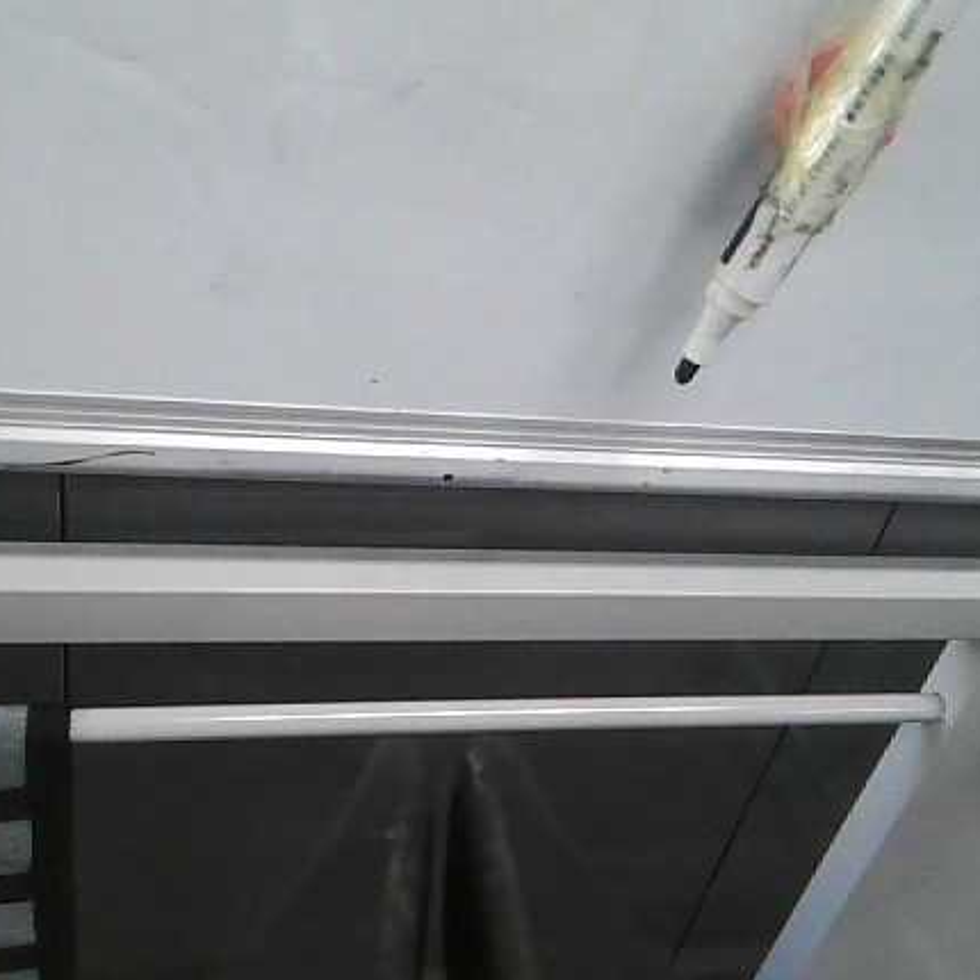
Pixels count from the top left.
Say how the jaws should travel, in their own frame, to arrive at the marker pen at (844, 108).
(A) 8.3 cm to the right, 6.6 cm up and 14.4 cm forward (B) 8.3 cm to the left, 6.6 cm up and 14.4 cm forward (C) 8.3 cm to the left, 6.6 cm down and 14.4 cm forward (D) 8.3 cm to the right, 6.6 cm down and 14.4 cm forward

(A) 8.3 cm to the right, 6.6 cm up and 14.4 cm forward

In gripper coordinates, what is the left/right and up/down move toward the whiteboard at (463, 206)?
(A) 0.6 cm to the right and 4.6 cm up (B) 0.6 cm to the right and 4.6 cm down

(A) 0.6 cm to the right and 4.6 cm up

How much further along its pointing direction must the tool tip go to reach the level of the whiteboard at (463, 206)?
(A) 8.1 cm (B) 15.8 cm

(B) 15.8 cm

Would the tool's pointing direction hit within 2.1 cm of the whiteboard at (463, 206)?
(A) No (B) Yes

(A) No

